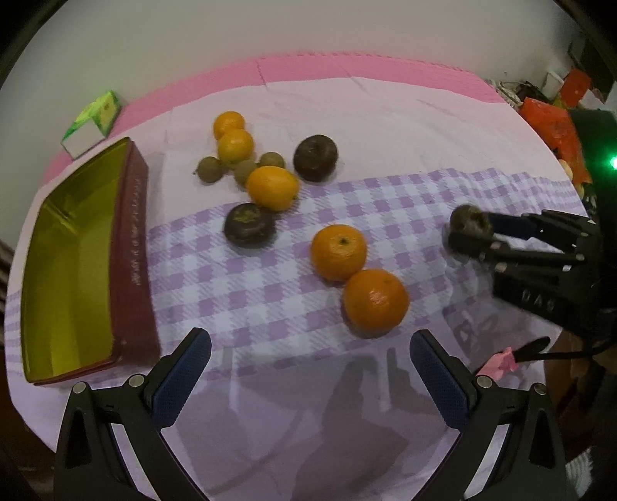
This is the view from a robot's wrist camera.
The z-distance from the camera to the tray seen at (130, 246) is 5.8in.
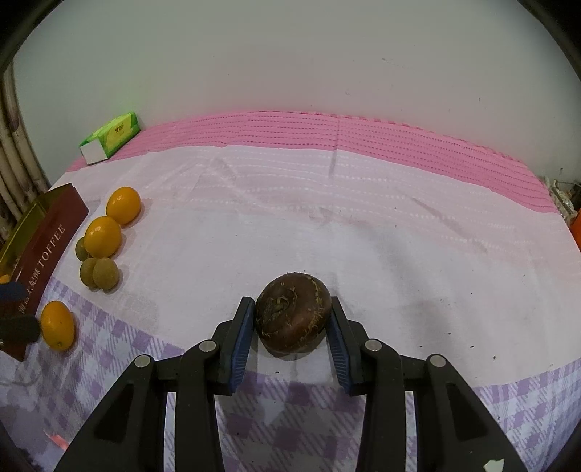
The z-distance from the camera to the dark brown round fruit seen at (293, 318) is 3.7in.
